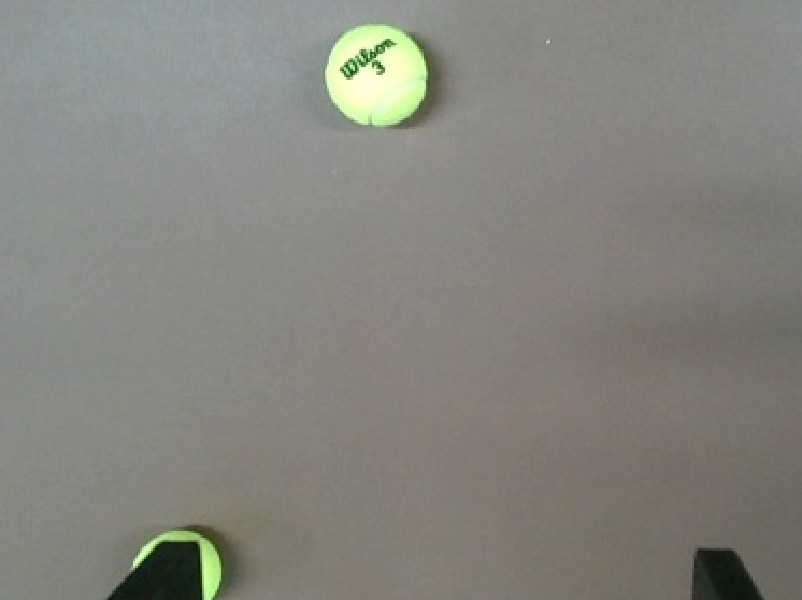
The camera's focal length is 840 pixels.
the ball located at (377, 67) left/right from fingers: 7.2 cm to the left
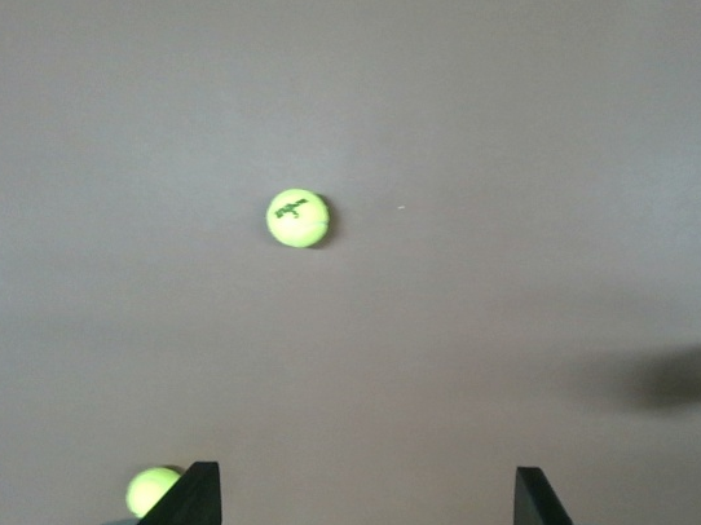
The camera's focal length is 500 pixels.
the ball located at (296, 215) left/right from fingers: 10.7 cm to the left
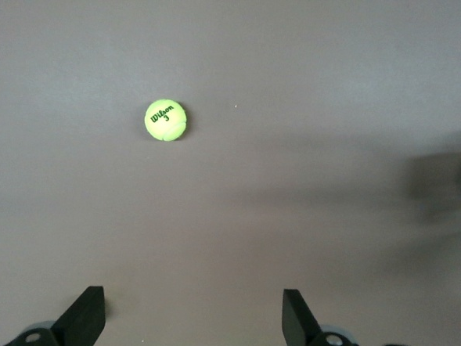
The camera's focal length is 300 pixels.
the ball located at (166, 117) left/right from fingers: 6.4 cm to the left
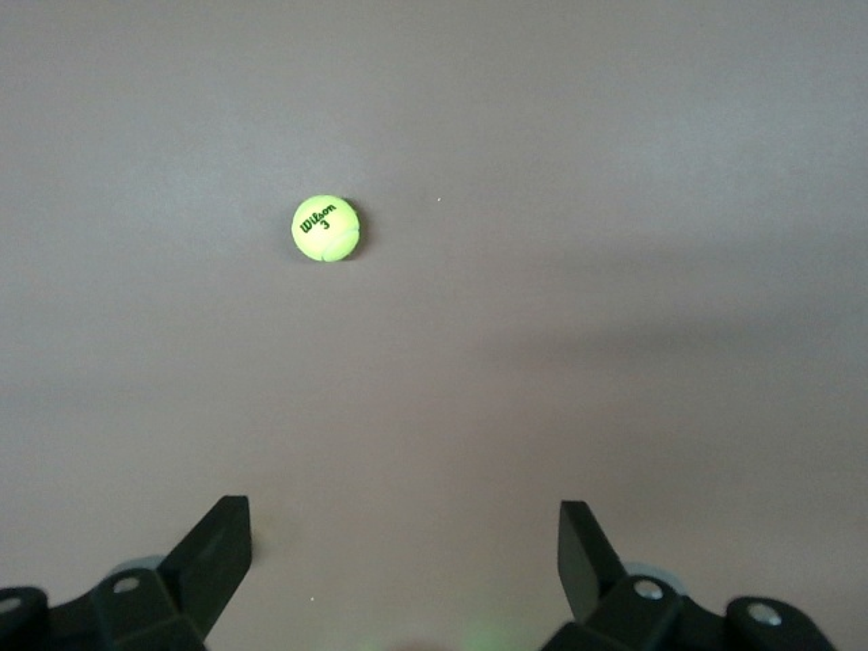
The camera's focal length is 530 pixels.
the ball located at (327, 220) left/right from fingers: 10.0 cm to the left
